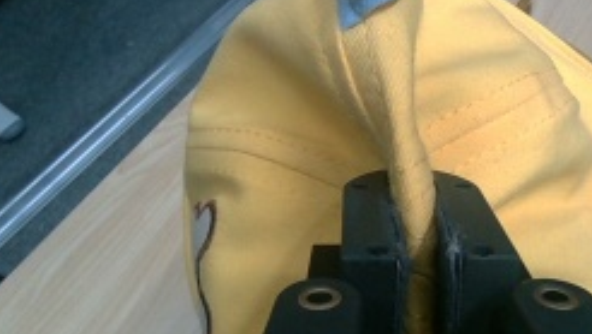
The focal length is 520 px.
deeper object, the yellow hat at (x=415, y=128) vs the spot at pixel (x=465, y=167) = spot at pixel (x=465, y=167)
